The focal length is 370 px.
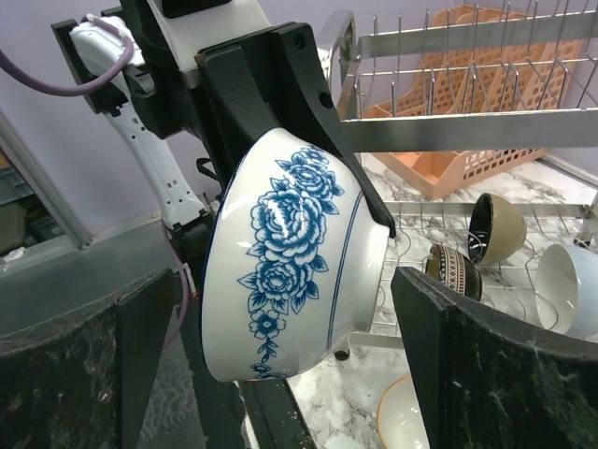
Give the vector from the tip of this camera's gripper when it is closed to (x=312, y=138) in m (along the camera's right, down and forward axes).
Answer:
(0.013, -0.065, 0.049)

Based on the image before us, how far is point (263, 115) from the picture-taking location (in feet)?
0.59

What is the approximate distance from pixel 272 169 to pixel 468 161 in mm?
723

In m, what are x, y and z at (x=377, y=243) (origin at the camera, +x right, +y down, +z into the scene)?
(0.031, 0.007, 0.148)

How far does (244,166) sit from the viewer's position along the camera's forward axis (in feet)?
0.43

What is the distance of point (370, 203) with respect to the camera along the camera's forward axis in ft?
0.57

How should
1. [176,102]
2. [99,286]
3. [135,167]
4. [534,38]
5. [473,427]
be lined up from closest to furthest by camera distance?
[473,427]
[176,102]
[534,38]
[99,286]
[135,167]

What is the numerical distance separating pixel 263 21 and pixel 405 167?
0.68m

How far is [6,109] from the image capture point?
67.1cm

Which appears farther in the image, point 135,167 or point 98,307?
point 135,167

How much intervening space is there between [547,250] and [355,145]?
1.151 ft

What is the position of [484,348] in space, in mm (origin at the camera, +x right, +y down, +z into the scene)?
(38, 26, 76)

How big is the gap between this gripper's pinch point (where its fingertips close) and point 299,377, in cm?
42.6

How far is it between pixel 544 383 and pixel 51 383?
0.293 feet

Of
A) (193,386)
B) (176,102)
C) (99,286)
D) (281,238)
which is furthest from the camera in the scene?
(99,286)

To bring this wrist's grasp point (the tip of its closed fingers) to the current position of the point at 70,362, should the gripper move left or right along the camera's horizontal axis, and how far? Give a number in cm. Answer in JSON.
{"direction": "left", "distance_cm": 4.2}

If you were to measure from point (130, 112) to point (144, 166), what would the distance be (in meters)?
0.08

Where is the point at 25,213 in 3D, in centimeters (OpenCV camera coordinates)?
(-138.3, -6.3, 182.6)

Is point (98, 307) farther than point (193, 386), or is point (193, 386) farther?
point (193, 386)

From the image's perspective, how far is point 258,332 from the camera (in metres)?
0.13

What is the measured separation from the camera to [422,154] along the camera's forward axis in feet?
2.61

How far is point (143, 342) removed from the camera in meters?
0.11

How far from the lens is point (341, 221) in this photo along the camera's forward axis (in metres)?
0.14

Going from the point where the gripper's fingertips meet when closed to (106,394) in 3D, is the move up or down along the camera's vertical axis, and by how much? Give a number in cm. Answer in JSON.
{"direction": "down", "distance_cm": 2.4}

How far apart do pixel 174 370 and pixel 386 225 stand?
0.50 meters

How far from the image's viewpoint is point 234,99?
0.18 m

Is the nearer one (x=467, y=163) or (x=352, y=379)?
(x=352, y=379)
